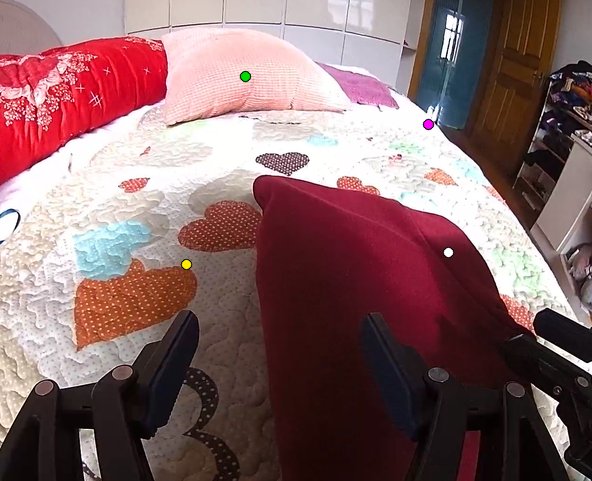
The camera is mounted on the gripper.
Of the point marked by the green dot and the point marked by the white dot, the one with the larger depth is the point marked by the green dot.
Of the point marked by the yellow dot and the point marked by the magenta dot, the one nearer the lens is the point marked by the yellow dot.
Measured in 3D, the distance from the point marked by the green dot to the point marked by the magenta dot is 20.8 inches.
